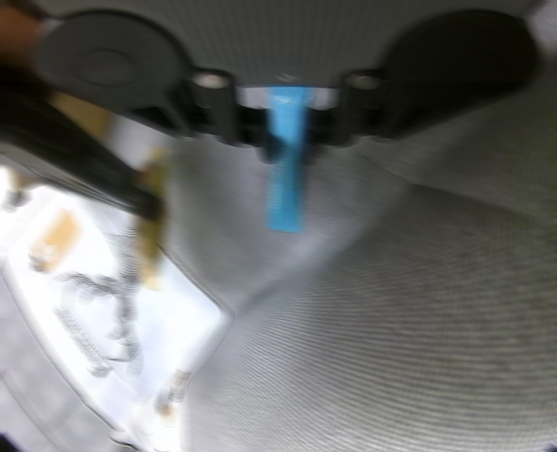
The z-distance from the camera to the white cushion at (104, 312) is 30 centimetres.
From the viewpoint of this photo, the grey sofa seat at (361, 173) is 16 centimetres away.
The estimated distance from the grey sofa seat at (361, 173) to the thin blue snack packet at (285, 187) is 5 centimetres.
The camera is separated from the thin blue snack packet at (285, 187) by 17 centimetres.
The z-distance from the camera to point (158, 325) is 30 centimetres.
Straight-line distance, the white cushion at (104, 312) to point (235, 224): 28 centimetres.
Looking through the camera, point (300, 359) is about 7 centimetres away.
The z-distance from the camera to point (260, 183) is 19 centimetres.
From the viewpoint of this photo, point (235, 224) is 22 centimetres away.
